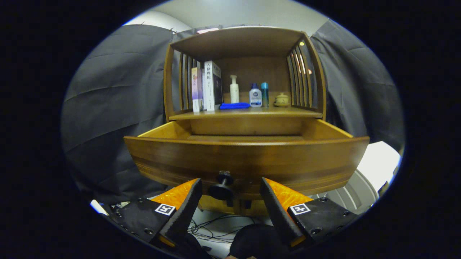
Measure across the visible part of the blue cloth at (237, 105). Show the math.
Physical size ≈ 13.3 cm
Endpoints: (220, 106), (249, 105)
Apparent size = √((249 − 220)² + (106 − 105)²) = 29 px
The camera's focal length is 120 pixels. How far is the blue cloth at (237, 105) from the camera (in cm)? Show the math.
Depth = focal length × physical size ÷ apparent size = 120 × 13.3 ÷ 29 = 55.0 cm
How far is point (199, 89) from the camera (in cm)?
47.8
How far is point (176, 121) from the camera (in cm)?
40.6
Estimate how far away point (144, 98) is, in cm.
71.6
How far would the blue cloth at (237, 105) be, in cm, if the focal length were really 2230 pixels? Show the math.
Depth = focal length × physical size ÷ apparent size = 2230 × 13.3 ÷ 29 = 1022.7 cm
